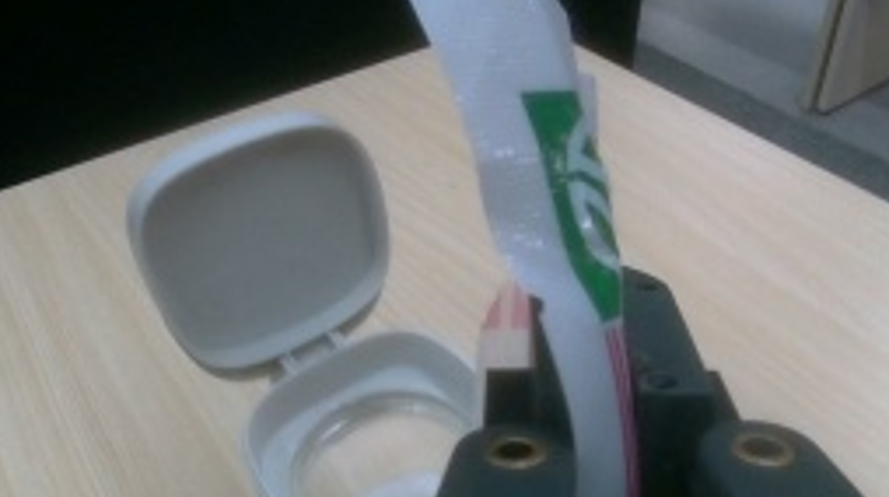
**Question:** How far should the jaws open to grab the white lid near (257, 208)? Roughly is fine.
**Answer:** 0.07 metres

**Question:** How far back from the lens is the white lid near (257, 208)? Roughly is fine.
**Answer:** 0.22 metres

